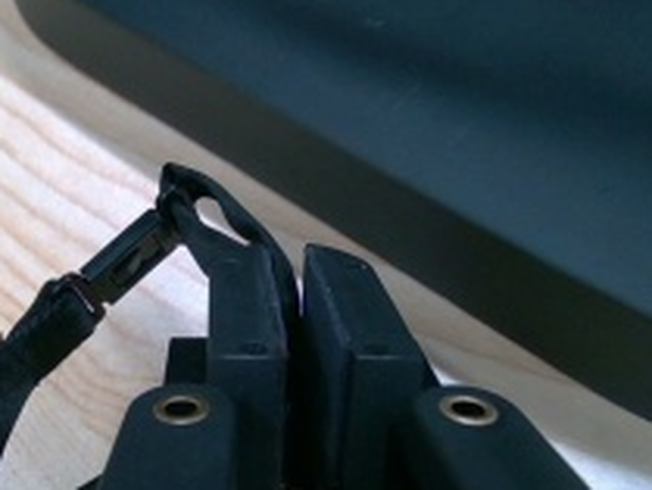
Q: please estimate depth for pixel column 447, row 347
A: Roughly 14.0 centimeters.
Q: Tell me the distance from the viewpoint to pixel column 1, row 479.
A: Roughly 12.0 centimeters.
Q: Guess how far pixel column 491, row 23 is from the lens.
A: Roughly 18.7 centimeters.
Q: Quick one: depth of pixel column 157, row 347?
A: Roughly 13.7 centimeters.
Q: What's farther from the viewpoint: pixel column 559, row 142 or pixel column 485, row 426?
A: Pixel column 559, row 142.
Q: Along the viewing direction, how far away is pixel column 1, row 51?
A: Roughly 18.1 centimeters.
Q: In the actual world, pixel column 157, row 347 is how far from pixel column 447, row 347?
A: Roughly 5.9 centimeters.
